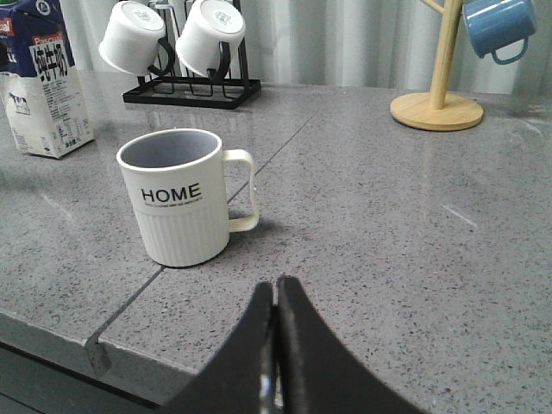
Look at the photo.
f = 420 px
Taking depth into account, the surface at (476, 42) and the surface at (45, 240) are 54.4 centimetres apart.
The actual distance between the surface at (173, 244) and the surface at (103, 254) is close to 8.2 centimetres.
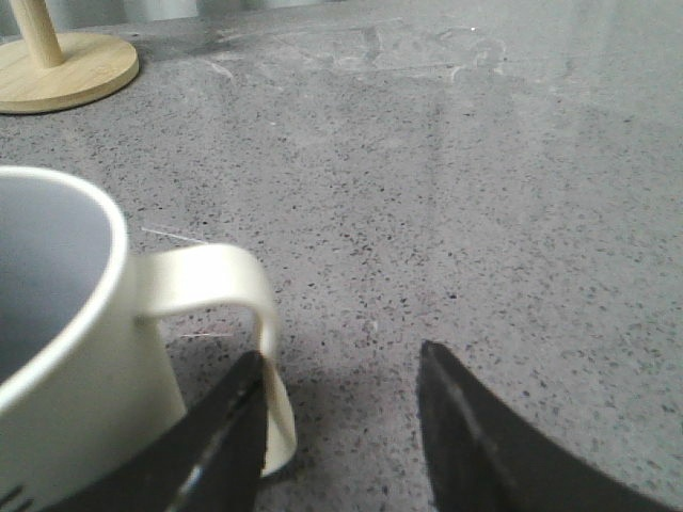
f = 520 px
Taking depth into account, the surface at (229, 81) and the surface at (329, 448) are 30.6 centimetres apart.
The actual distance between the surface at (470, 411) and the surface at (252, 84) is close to 35.0 centimetres.
